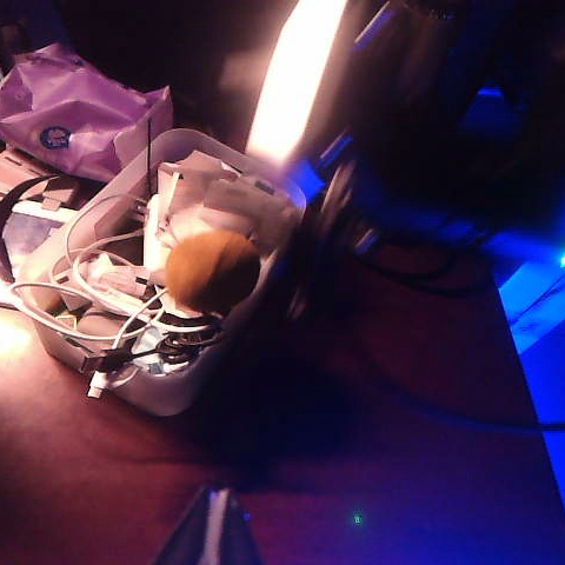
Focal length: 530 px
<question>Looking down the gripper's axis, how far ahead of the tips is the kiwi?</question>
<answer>25.7cm</answer>
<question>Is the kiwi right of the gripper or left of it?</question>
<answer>left</answer>
